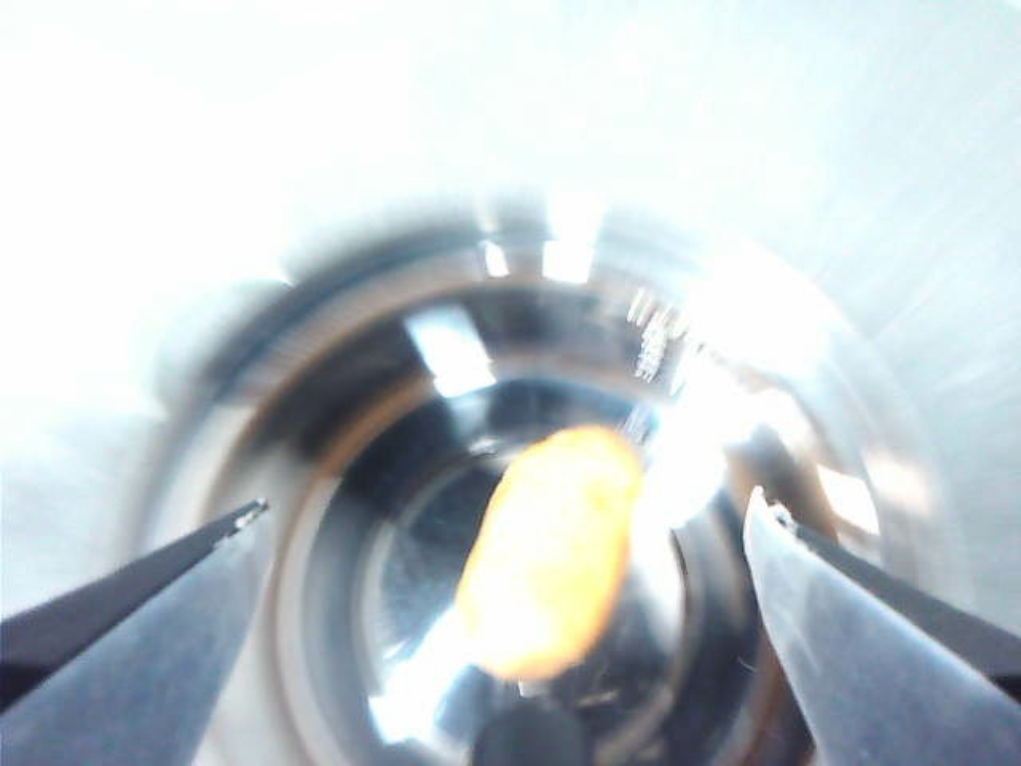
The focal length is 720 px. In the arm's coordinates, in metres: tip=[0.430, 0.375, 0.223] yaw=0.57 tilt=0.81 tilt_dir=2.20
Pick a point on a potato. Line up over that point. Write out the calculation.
Potato: at (547, 559)
Going straight down, the gripper lands at: (538, 602)
Error right in the image: about 0.004 m
Error up in the image: about 0.013 m
Image right, in the arm's axes = (cos(yaw), sin(yaw)) = (cos(0.57), sin(0.57)) = (0.842, 0.540)
Image up, in the arm's axes = (-sin(yaw), cos(yaw)) = (-0.540, 0.842)
Move = error right * image right + error up * image up = 0.004 * (0.842, 0.540) + 0.013 * (-0.540, 0.842) = (-0.004, 0.013) m
Goal = tip + move = (0.430, 0.375) + (-0.004, 0.013) = (0.426, 0.388) m
Distance to move = sqrt((-0.004)^2 + 0.013^2) = 0.014 m
Lined up before moving (within 0.02 m)? 0.014 < 0.02, so yes
